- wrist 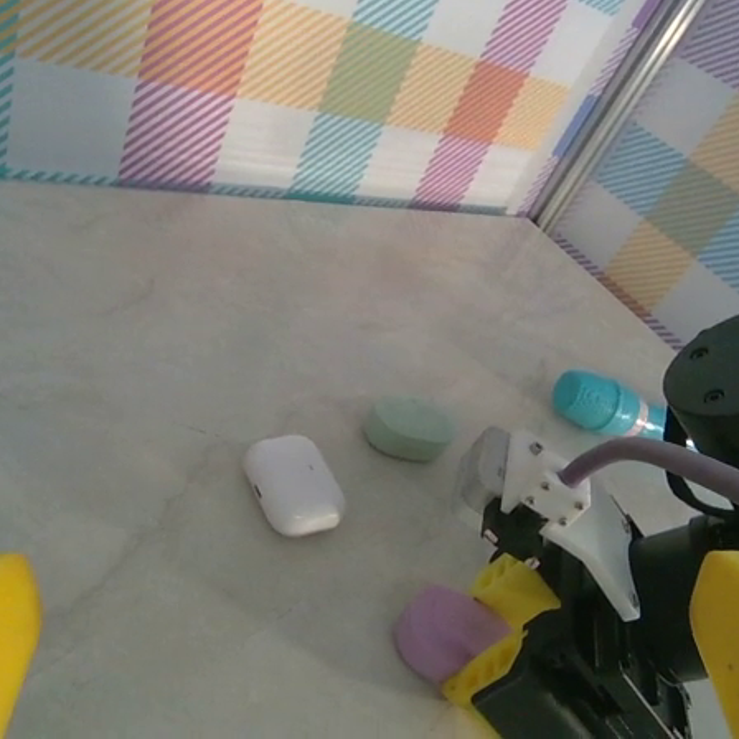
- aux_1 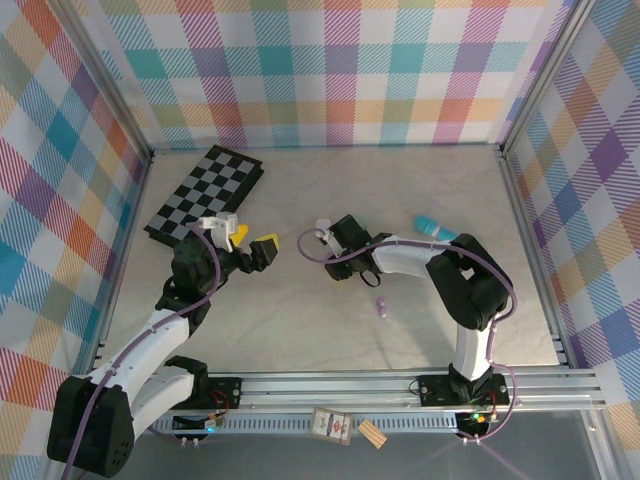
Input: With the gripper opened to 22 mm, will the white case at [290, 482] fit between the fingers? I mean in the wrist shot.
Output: nope
